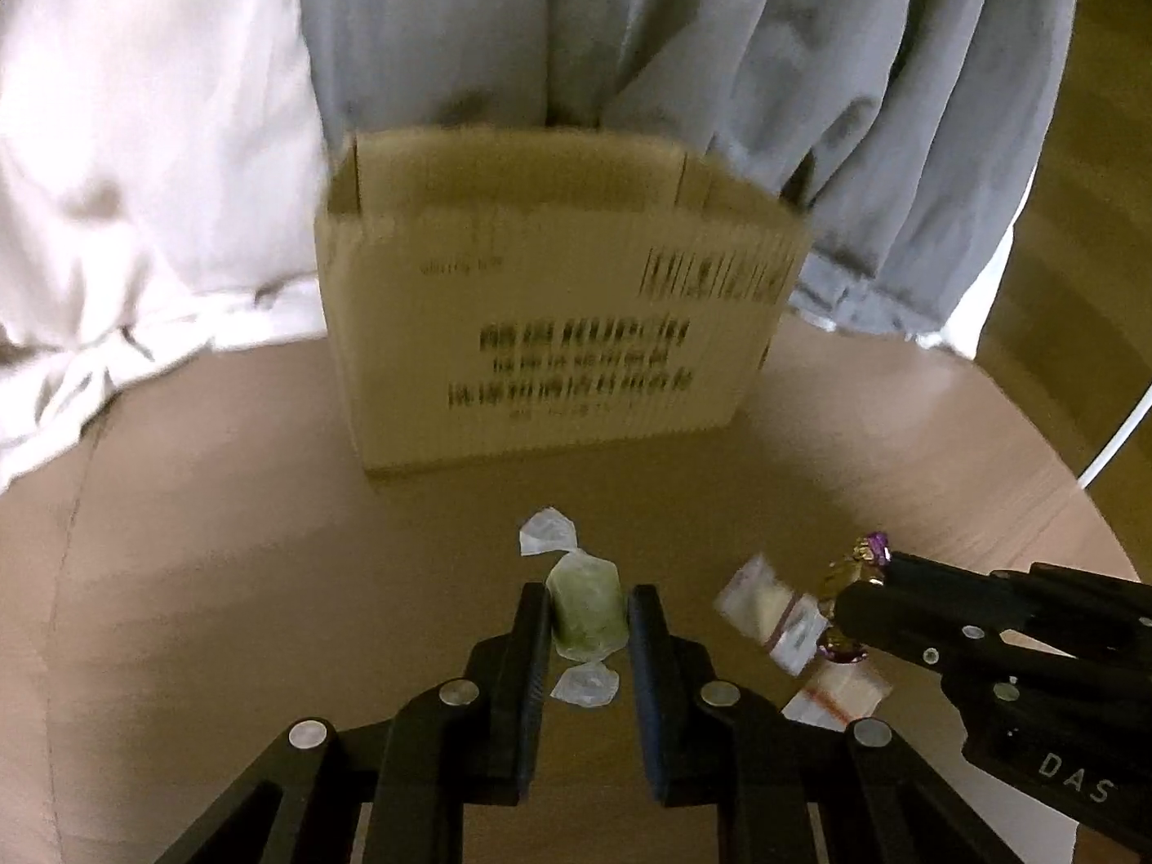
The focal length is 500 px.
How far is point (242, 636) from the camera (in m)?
0.187
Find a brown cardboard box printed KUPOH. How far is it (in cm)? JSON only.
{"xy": [519, 291], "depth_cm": 19.7}
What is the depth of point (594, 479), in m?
0.284
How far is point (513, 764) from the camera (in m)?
0.065
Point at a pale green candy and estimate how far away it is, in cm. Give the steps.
Position in the image: (583, 585)
Edges: (579, 549), (595, 660)
Apparent size = sqrt((595 - 579)^2 + (660 - 549)^2) = 112 px
Actual size ≈ 2.6 cm
Depth = focal length * actual size / apparent size = 500 * 2.6 / 112 = 11.6 cm
